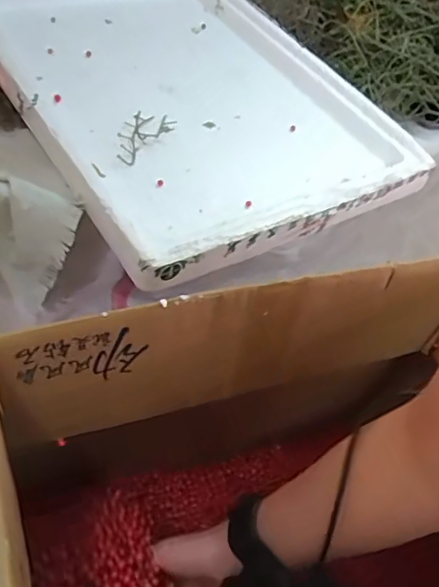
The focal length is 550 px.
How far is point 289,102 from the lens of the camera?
2.562ft

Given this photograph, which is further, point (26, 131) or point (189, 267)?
point (26, 131)

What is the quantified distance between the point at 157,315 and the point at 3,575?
17.5 cm

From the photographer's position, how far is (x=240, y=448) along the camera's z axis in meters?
0.692

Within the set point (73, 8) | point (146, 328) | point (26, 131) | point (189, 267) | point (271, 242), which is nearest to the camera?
point (146, 328)

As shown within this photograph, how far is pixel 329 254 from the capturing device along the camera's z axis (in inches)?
37.21

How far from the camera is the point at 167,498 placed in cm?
61.8

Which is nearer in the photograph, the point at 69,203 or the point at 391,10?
the point at 69,203

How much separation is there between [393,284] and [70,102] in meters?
0.533

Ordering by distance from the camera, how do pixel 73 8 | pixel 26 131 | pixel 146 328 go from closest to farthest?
pixel 146 328, pixel 26 131, pixel 73 8

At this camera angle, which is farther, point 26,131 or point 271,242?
point 26,131

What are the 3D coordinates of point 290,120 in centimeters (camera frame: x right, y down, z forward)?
(10.0, -24.2, 76.0)

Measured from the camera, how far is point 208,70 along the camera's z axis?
31.53 inches

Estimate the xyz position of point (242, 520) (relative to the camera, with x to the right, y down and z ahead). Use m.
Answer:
(0.018, 0.182, 0.447)

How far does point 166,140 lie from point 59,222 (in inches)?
7.57

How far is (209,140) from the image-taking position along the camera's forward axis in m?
0.705

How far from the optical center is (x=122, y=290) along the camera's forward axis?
0.865m

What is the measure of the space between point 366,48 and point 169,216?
520 millimetres

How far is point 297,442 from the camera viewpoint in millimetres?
709

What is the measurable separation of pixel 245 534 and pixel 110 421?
0.140 meters

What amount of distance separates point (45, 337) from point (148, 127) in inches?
16.11

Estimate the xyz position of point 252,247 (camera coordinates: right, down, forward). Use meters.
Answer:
(0.035, -0.050, 0.583)

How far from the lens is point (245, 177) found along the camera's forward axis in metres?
0.691
